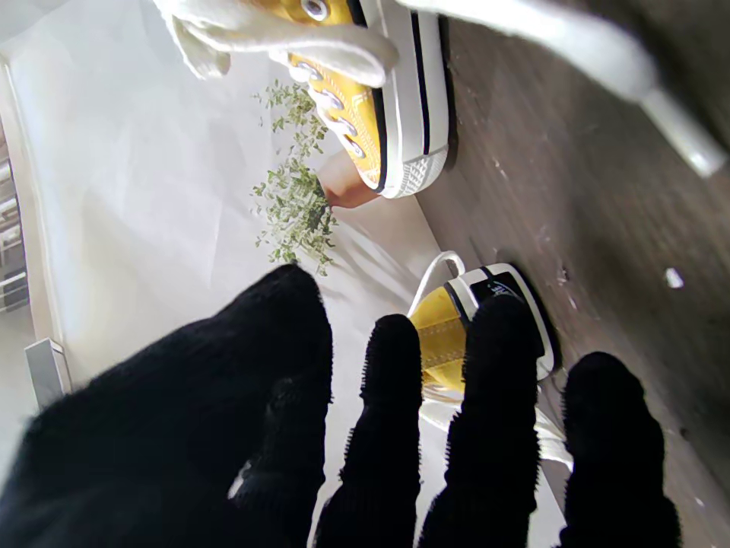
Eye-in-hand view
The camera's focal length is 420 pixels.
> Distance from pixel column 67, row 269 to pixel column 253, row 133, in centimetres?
About 33.7 centimetres
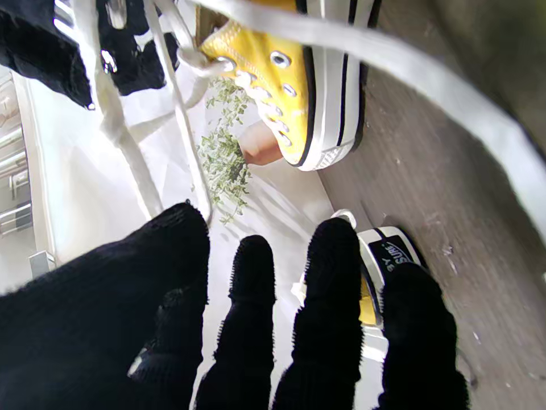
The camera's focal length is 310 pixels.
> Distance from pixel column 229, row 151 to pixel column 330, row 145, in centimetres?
About 37.6 centimetres
